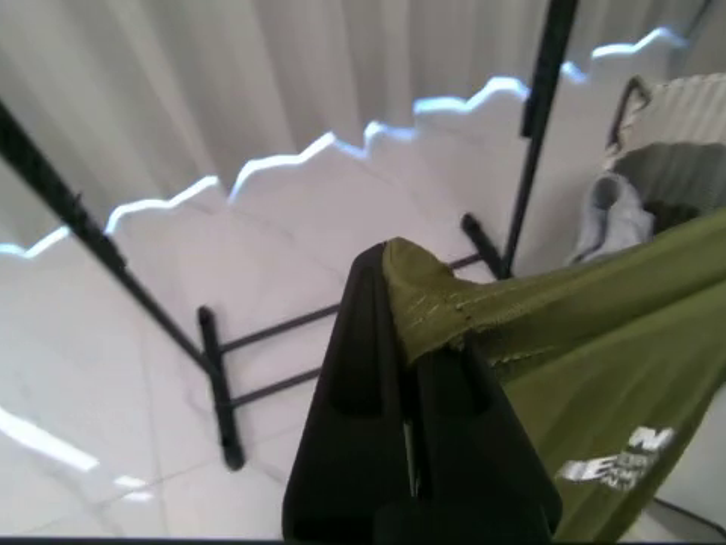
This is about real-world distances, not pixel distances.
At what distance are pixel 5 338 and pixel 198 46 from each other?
2.962 ft

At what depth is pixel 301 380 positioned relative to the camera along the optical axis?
3.614 feet

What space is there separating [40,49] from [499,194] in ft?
3.840

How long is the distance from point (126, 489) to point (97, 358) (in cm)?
34.7

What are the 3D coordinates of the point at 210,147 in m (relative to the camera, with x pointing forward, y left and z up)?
(1.347, 0.420, 0.346)

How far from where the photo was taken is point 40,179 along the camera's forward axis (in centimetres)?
58.8

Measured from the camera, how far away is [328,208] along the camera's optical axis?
55.17 inches

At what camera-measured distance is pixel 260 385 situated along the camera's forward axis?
3.638 feet

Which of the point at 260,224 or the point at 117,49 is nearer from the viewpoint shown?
the point at 117,49

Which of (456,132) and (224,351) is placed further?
(456,132)

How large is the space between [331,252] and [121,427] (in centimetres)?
65.5

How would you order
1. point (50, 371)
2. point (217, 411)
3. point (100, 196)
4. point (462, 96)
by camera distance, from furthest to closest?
point (462, 96) > point (100, 196) > point (50, 371) > point (217, 411)

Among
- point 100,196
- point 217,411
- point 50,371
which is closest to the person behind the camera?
point 217,411

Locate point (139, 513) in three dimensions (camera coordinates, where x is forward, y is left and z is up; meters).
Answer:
(0.973, 0.452, -0.491)

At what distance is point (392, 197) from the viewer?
140.3 cm

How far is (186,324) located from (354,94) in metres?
0.772

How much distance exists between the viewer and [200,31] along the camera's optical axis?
1151 mm

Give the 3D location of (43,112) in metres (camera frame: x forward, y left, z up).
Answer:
(1.154, 0.772, 0.386)

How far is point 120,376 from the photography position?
1158 mm

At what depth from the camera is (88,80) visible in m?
1.131

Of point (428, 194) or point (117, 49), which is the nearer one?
point (117, 49)

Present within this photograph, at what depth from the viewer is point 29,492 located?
101.8 cm

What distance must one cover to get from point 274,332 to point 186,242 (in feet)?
1.363
